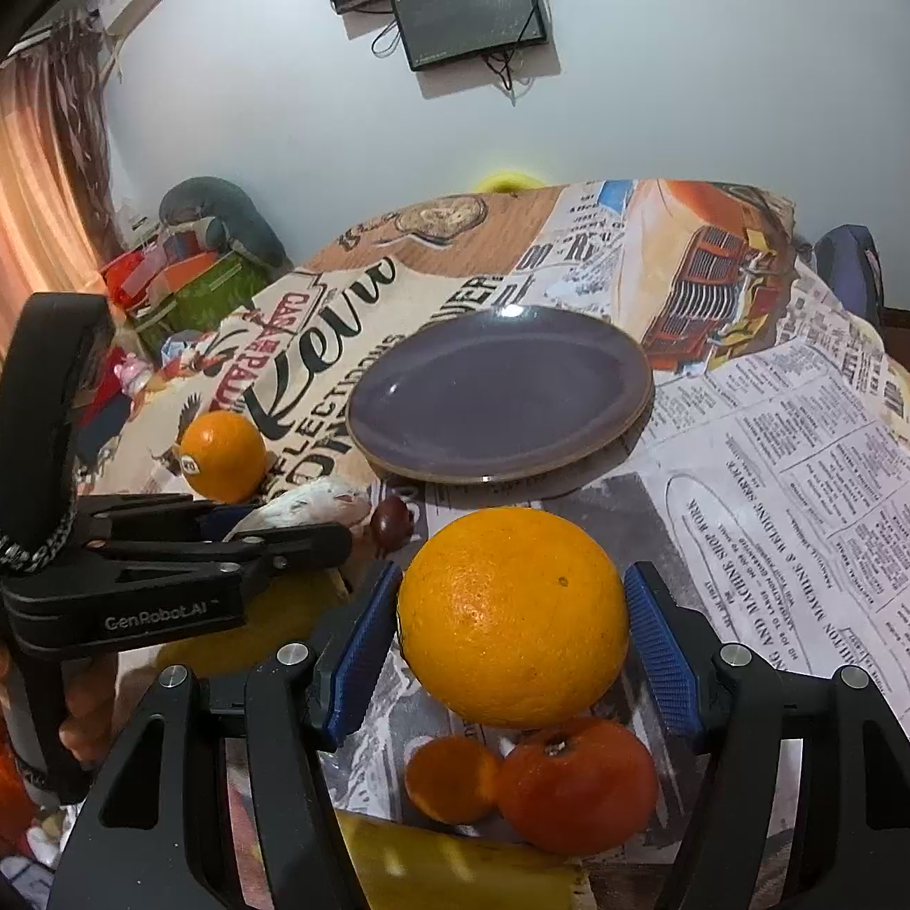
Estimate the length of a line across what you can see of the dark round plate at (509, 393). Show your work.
Physical span ≈ 18.9 cm
Edge pixels: (348, 426), (648, 364)
Apparent span = √((648 − 348)² + (426 − 364)²) = 306 px
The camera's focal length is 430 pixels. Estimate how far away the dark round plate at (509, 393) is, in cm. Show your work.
Distance = focal length × physical span ÷ apparent span = 430 × 18.9 ÷ 306 = 26.6 cm
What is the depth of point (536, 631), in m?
0.092
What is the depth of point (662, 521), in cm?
19.2
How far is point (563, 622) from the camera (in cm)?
9.4
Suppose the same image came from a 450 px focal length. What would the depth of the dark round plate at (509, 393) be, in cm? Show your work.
Distance = focal length × physical span ÷ apparent span = 450 × 18.9 ÷ 306 = 27.8 cm
